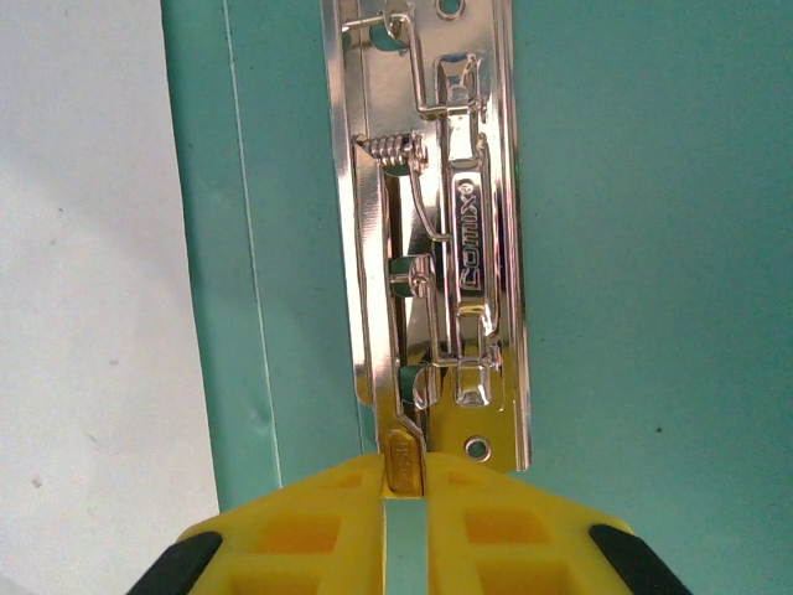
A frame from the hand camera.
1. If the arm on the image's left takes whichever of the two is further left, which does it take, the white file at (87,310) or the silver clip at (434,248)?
The white file.
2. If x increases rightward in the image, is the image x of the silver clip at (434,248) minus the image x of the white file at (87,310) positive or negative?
Positive.
